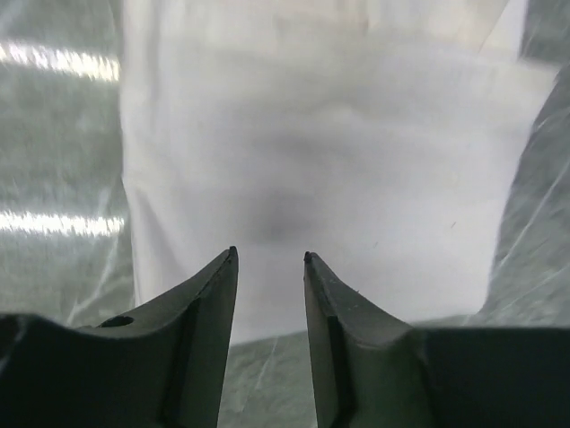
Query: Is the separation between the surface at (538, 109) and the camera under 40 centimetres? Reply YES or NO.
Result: YES.
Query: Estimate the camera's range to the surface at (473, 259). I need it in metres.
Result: 0.279 metres.
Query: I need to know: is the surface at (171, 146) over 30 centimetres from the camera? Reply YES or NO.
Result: NO.
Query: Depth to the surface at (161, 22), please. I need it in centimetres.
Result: 17.3 centimetres.
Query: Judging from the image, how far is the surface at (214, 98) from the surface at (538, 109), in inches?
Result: 9.5 inches.
